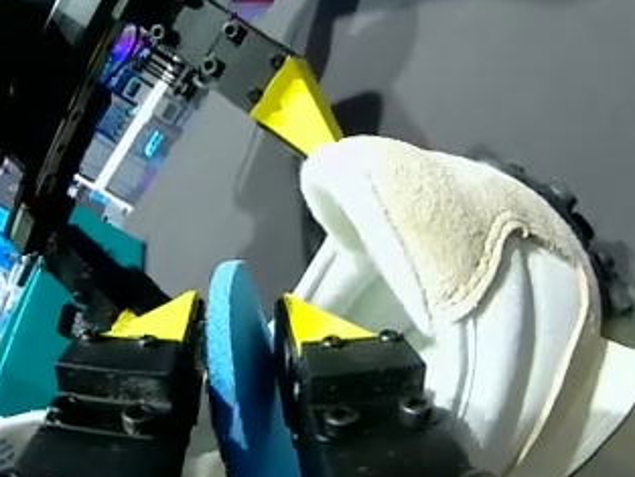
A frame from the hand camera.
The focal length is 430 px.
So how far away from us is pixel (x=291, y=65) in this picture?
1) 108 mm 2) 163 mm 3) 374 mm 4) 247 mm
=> 1)
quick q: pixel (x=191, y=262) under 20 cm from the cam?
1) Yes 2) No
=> 2)
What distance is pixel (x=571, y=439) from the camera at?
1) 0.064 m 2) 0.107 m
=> 2)
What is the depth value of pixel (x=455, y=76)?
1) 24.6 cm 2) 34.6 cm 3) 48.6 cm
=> 1)
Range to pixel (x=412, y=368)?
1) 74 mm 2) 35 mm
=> 1)
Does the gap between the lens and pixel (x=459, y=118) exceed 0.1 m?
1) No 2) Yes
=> 2)
